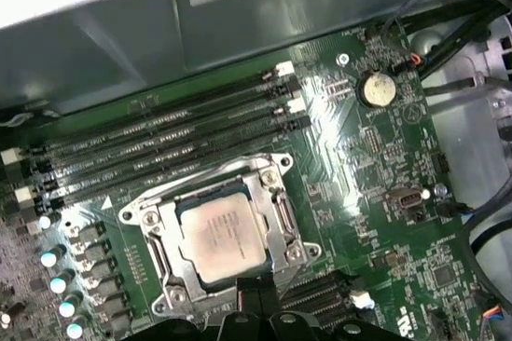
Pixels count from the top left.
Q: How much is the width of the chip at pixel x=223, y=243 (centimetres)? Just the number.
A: 4.4
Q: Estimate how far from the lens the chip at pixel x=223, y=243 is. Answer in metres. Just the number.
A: 0.205
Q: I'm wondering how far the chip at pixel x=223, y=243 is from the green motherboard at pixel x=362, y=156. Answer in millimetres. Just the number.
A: 97
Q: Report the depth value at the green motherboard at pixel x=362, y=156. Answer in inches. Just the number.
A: 8.7
